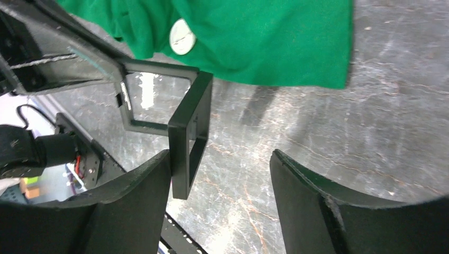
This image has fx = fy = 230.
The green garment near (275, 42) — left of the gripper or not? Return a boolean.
False
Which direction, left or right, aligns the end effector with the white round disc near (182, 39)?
Going by the photo, left.
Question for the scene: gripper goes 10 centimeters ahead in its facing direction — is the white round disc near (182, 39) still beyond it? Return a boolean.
True
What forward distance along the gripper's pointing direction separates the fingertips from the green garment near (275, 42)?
Roughly 0.113 meters.
